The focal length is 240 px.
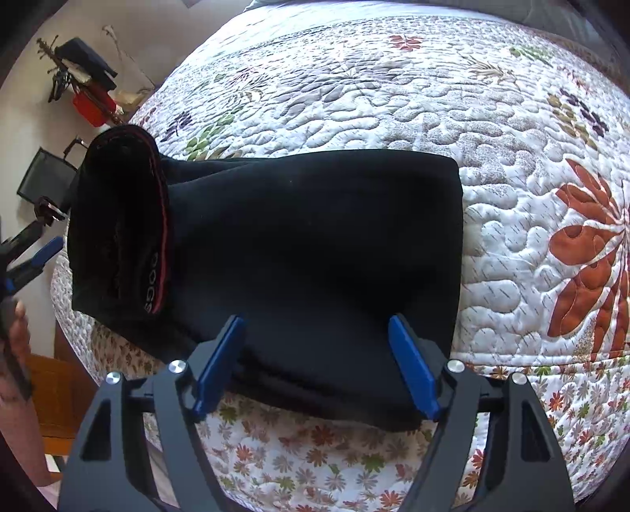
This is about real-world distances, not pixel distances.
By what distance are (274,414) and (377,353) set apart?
76 mm

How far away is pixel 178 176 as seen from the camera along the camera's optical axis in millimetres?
205

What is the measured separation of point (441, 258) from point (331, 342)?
0.237 ft

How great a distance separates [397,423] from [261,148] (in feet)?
0.77

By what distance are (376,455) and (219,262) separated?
0.15 metres

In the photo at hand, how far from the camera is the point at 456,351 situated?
0.11m

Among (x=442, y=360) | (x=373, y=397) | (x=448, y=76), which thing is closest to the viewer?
(x=442, y=360)

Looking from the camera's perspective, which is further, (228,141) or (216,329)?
(228,141)

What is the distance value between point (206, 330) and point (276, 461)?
98 mm

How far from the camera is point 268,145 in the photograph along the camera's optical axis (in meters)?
0.20

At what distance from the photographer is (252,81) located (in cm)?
28.9

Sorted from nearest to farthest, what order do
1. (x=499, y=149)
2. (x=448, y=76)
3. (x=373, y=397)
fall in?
(x=373, y=397)
(x=499, y=149)
(x=448, y=76)

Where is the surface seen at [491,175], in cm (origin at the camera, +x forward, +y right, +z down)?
(12.6, 11.9, -5.7)

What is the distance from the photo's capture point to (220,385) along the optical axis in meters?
0.08

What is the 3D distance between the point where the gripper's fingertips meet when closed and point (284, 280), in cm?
3.1

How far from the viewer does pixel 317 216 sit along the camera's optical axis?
12.8cm

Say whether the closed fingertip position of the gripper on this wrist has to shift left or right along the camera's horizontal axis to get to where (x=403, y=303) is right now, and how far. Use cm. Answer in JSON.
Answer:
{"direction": "right", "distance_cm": 4.3}

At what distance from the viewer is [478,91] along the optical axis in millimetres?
152

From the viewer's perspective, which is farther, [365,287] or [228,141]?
[228,141]

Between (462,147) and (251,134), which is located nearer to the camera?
(462,147)

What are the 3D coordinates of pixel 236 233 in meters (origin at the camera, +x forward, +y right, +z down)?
(0.142, -0.049, -0.016)

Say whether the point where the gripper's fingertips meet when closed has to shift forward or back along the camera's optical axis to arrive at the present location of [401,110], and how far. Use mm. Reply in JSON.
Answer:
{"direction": "forward", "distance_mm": 40}

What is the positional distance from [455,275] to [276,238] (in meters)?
0.10

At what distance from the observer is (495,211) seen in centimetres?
12.1

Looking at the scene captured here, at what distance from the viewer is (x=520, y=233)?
110mm

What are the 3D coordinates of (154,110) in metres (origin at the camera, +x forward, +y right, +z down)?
(0.429, -0.417, -0.384)

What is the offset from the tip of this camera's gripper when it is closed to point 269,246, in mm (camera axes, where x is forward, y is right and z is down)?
(6, -28, -44)
